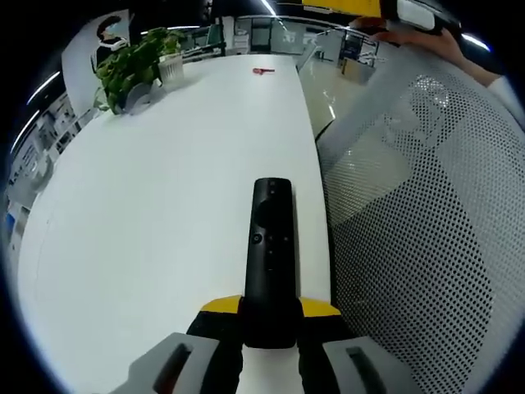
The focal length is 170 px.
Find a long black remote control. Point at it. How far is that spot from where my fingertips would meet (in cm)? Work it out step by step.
Where the fingertips would meet: at (268, 277), depth: about 12.4 cm
Long black remote control: at (271, 304), depth: about 10.3 cm
Forward = object depth - fingertip depth = 10.3 - 12.4 = -2.1 cm
Right of the fingertips: about 0.2 cm
Down from the fingertips: about 1.1 cm
Straight-line distance = sqrt(forward^2 + right^2 + down^2) = sqrt((-2.1)^2 + 0.2^2 + 1.1^2) = 2.4 cm
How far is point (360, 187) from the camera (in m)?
0.174
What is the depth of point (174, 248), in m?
0.146
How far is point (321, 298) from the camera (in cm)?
12.7
